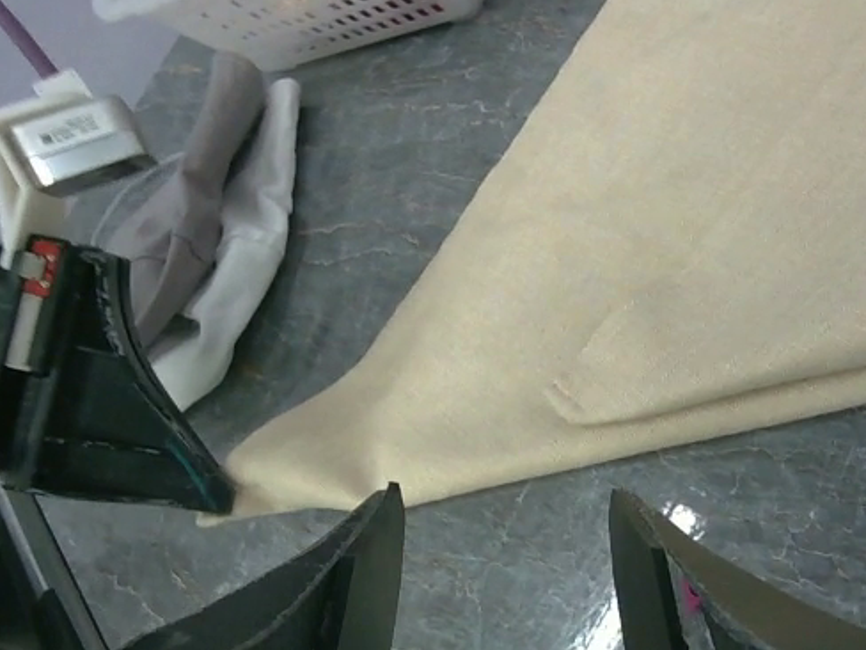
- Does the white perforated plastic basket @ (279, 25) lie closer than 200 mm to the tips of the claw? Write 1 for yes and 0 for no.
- 0
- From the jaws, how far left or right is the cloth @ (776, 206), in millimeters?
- right: 105 mm
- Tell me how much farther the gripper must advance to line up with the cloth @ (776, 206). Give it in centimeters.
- approximately 15.5 cm
